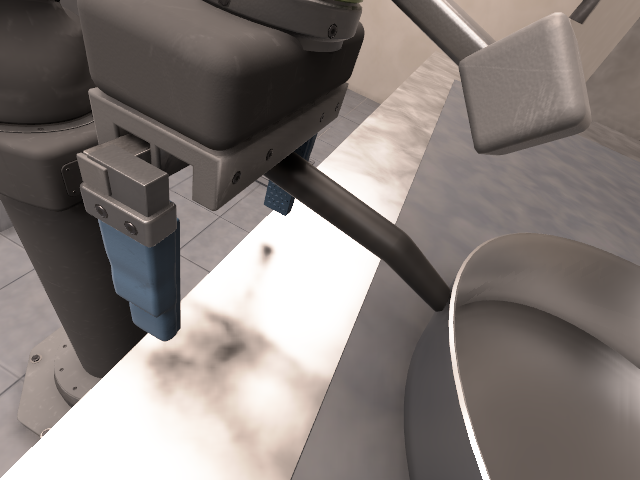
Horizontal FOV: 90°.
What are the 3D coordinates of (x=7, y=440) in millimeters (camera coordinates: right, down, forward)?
(-778, 499, 795)

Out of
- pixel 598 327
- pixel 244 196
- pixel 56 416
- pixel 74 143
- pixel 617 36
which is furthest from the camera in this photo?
pixel 244 196

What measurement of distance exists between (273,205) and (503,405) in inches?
7.92

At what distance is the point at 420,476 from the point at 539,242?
0.593 feet

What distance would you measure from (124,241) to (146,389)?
90mm

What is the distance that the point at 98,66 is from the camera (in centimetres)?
8.5

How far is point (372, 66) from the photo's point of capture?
10.721 feet

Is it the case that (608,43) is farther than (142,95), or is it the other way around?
(608,43)

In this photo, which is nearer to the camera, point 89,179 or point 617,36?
point 89,179

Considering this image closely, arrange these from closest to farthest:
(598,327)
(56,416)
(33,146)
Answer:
(598,327)
(33,146)
(56,416)

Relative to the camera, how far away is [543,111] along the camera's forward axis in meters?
0.07

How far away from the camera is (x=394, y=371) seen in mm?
195

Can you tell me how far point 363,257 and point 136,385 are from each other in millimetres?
176

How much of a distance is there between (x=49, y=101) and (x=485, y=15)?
133.85 inches

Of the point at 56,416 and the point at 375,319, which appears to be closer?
the point at 375,319

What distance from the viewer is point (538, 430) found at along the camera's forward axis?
19.4cm

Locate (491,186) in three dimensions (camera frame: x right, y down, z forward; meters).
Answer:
(0.233, -0.073, 0.434)

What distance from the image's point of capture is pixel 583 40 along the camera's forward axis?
139.9 centimetres

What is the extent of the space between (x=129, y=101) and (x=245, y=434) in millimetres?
147

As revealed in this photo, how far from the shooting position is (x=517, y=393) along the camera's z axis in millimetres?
209

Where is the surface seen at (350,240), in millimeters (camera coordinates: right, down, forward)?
(26, 0, 275)

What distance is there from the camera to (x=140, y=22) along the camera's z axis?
7.4 centimetres

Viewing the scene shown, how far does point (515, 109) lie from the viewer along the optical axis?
72 millimetres
